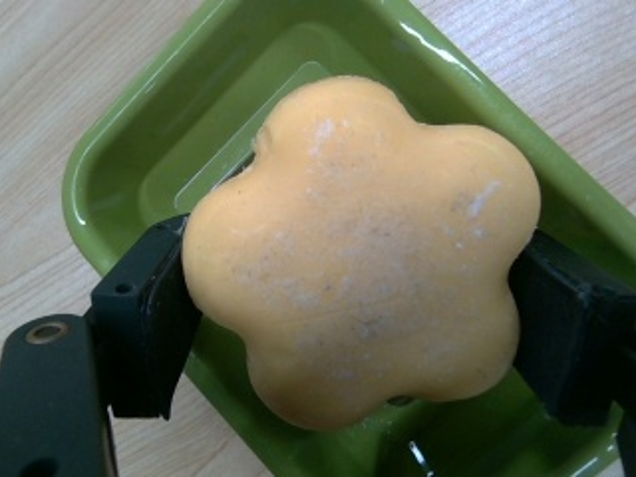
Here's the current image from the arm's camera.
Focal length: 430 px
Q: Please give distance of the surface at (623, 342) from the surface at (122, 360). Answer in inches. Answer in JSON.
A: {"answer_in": 3.1}
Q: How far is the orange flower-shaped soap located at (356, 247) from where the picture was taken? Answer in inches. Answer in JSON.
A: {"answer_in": 2.7}
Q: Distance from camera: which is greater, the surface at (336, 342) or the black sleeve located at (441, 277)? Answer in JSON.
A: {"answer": null}
